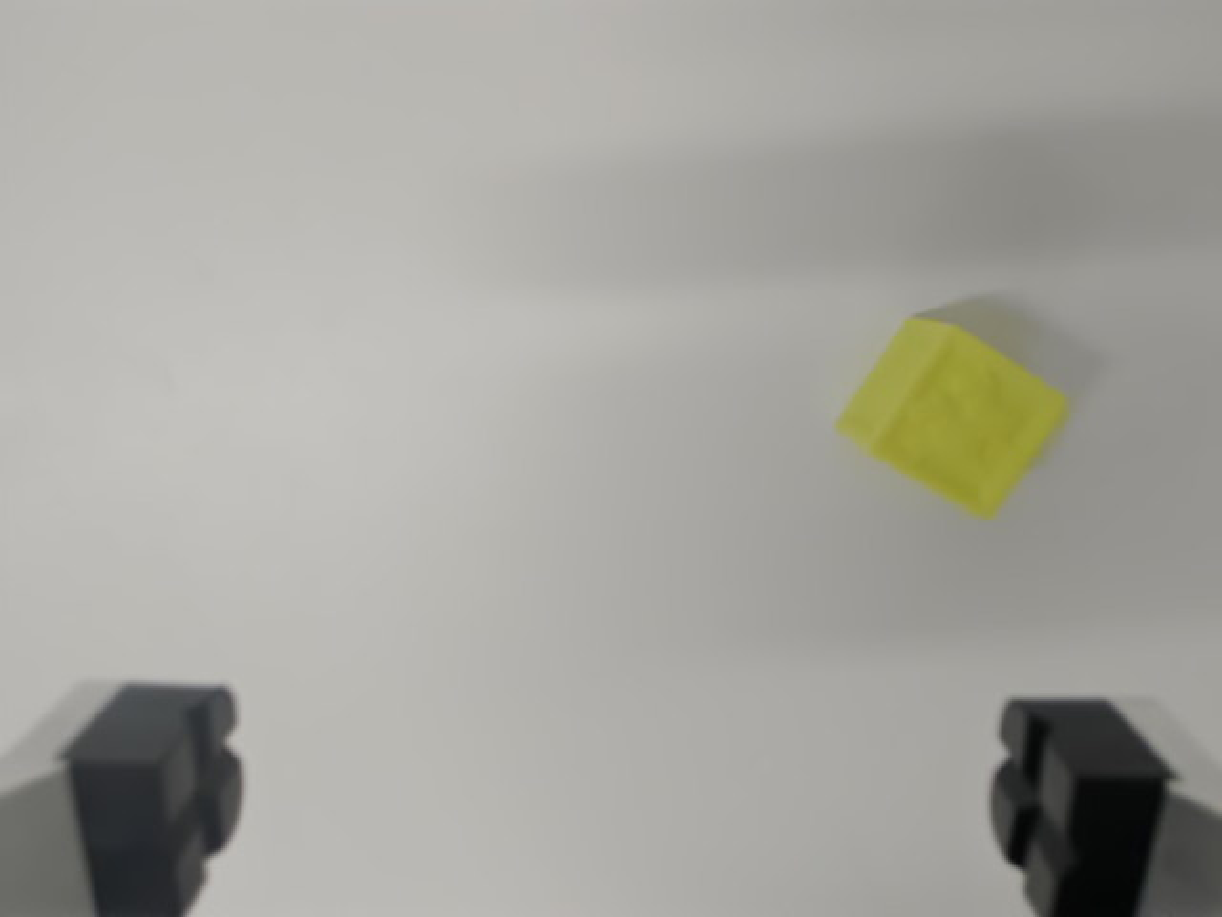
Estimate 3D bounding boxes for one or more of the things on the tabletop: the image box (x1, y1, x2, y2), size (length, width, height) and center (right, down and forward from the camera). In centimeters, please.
1. yellow cube: [838, 319, 1067, 518], [6.4, 5.7, 5.1], [13.4, -1.8, 38.8] cm

